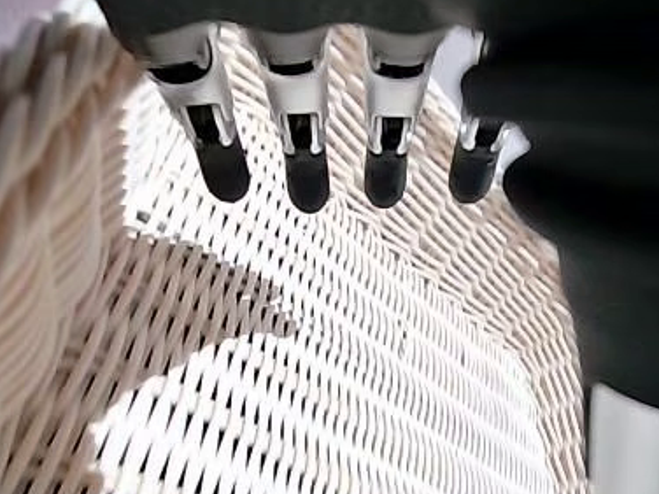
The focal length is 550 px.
The camera sees point (402,361) at a depth of 24.8 cm.
Between point (146,239) and point (523,296), the one more in the foreground is point (146,239).
From the viewpoint of this photo, point (402,112) is 14.2 cm away.
In camera coordinates, point (591,416) has a depth of 7.2 cm.
From the lens, point (142,176) is about 20.0 cm away.
Relative to the camera, point (393,4) sits at a depth of 7.9 cm.
Straight-line distance, point (591,416) to point (146,239): 15.1 cm.
